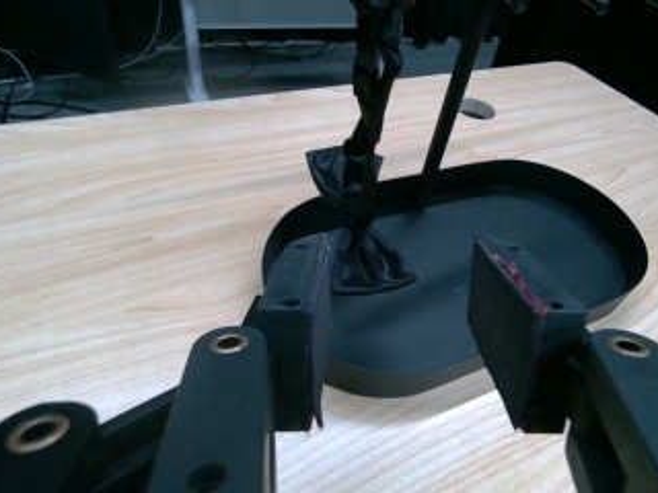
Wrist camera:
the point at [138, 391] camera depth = 25 cm
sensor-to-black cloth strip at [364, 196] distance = 24 cm
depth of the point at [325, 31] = 203 cm
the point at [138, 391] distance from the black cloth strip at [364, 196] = 16 cm
